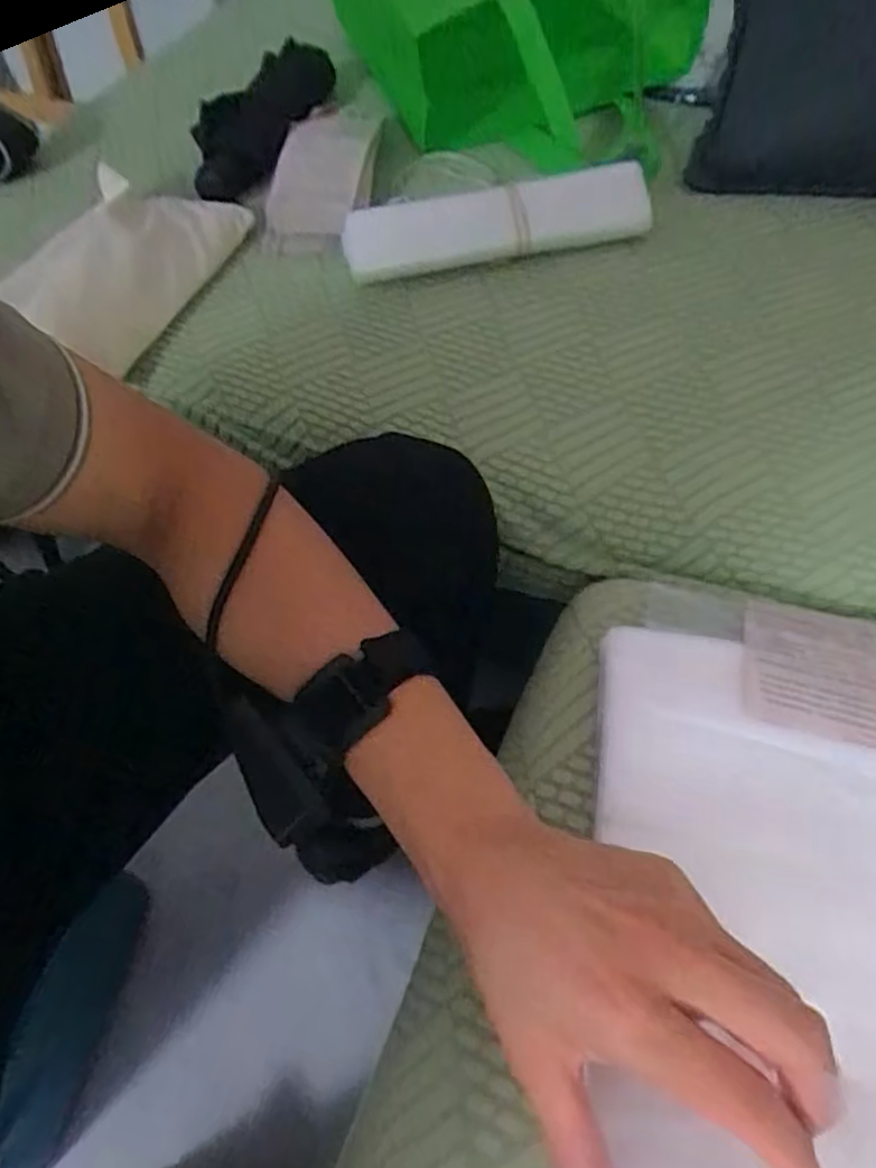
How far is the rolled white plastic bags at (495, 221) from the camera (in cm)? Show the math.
Edge pixels: (343, 251), (649, 195)
Real size ~ 26.2 cm
Size in the image = sqrt((649 - 343)**2 + (251 - 195)**2) = 311 px
Focal length ~ 730 px
Distance from the camera = focal length * real size / size in the image = 730 * 26.2 / 311 = 61.5 cm
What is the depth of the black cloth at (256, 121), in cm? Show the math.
Edge pixels: (312, 45), (198, 196)
Real size ~ 19.0 cm
Size in the image = sqrt((312 - 198)**2 + (196 - 45)**2) = 189 px
Distance from the camera = focal length * real size / size in the image = 730 * 19.0 / 189 = 73.4 cm
